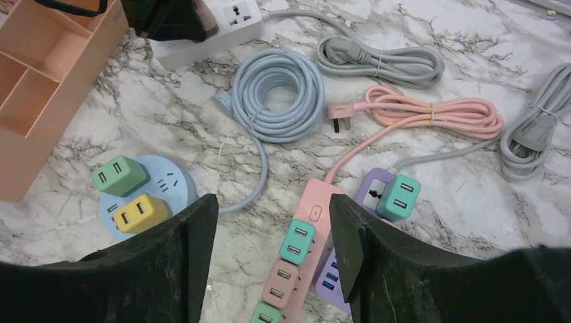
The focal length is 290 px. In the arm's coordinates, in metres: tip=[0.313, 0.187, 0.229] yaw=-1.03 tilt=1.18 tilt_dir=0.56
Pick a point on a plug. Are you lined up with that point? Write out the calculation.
Plug: pixel (122, 175)
Spot straight below the gripper: (286, 225)
Offset right in the image: about -0.171 m
Offset up in the image: about 0.053 m
Image right, in the arm's axes = (cos(yaw), sin(yaw)) = (cos(-1.03), sin(-1.03)) = (0.515, -0.857)
Image up, in the arm's axes = (-sin(yaw), cos(yaw)) = (0.857, 0.515)
Move = offset right * image right + offset up * image up = -0.171 * (0.515, -0.857) + 0.053 * (0.857, 0.515) = (-0.043, 0.174) m
Target = tip + move = (0.313, 0.187) + (-0.043, 0.174) = (0.270, 0.361) m
Length of the move = sqrt((-0.043)^2 + 0.174^2) = 0.179 m
Lined up (within 0.02 m)? 0.179 >= 0.02, so no
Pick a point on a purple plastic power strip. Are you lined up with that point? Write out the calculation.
Purple plastic power strip: pixel (328, 284)
Spot straight below the gripper: (286, 225)
Offset right in the image: about 0.043 m
Offset up in the image: about -0.059 m
Image right, in the arm's axes = (cos(yaw), sin(yaw)) = (cos(-1.03), sin(-1.03)) = (0.515, -0.857)
Image up, in the arm's axes = (-sin(yaw), cos(yaw)) = (0.857, 0.515)
Move = offset right * image right + offset up * image up = 0.043 * (0.515, -0.857) + (-0.059) * (0.857, 0.515) = (-0.028, -0.067) m
Target = tip + move = (0.313, 0.187) + (-0.028, -0.067) = (0.285, 0.120) m
Length of the move = sqrt((-0.028)^2 + (-0.067)^2) = 0.073 m
Lined up (within 0.02 m)? 0.073 >= 0.02, so no
